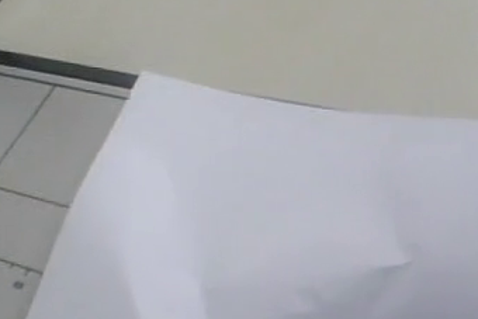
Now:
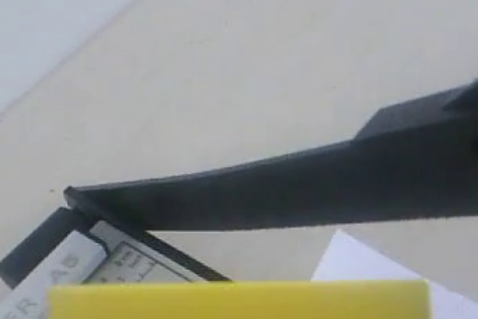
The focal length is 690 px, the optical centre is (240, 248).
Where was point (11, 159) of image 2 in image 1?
out of view
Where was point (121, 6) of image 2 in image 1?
out of view
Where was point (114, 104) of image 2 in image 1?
out of view
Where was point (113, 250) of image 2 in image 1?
out of view
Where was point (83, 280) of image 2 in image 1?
out of view
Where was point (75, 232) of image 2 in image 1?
out of view
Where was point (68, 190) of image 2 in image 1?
out of view
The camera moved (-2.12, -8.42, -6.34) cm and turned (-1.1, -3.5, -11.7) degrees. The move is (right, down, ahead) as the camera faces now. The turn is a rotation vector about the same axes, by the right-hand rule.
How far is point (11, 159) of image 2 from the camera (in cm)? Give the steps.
Match in image 1: out of view, so can't triangulate
Depth by eye ~ 39.7 cm
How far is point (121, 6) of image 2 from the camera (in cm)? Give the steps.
Match in image 1: out of view, so can't triangulate
Depth by eye ~ 45.7 cm
